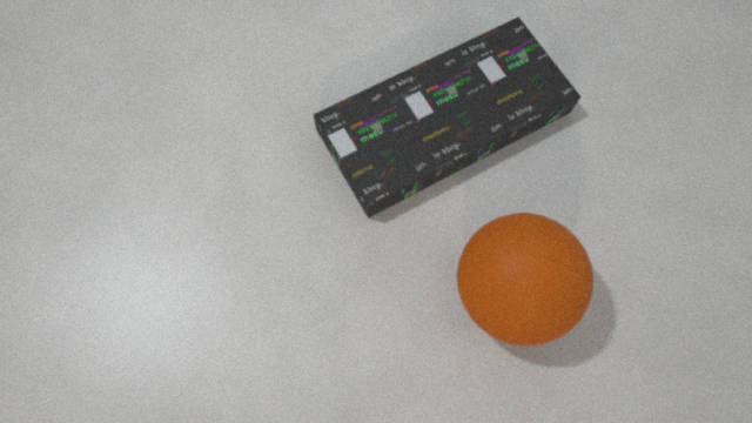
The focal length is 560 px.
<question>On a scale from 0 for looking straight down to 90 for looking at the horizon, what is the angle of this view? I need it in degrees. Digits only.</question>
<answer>20</answer>
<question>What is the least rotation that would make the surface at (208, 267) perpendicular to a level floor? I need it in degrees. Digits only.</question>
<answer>90</answer>
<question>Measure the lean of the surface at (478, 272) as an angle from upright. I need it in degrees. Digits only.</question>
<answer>37</answer>
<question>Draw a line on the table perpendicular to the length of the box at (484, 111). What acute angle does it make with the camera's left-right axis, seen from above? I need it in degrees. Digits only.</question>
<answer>59</answer>
